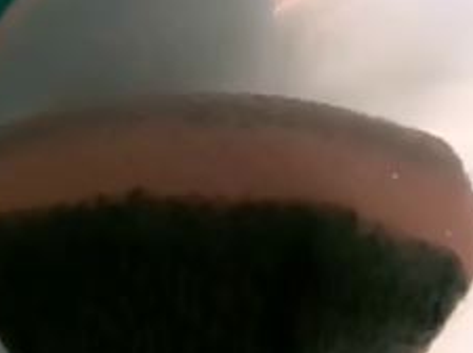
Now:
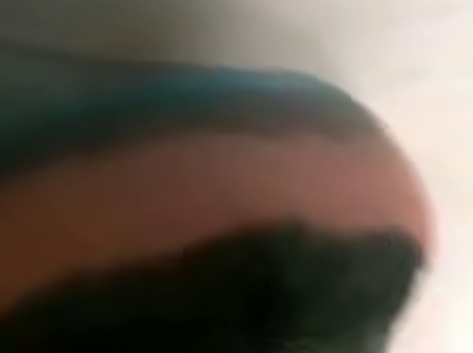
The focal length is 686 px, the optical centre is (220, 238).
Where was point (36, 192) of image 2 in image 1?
moved
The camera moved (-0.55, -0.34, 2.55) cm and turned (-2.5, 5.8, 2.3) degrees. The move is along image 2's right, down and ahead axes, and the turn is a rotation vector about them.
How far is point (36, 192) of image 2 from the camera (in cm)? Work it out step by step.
In image 1: it moved, so can't triangulate
Estimated depth: about 8.2 cm
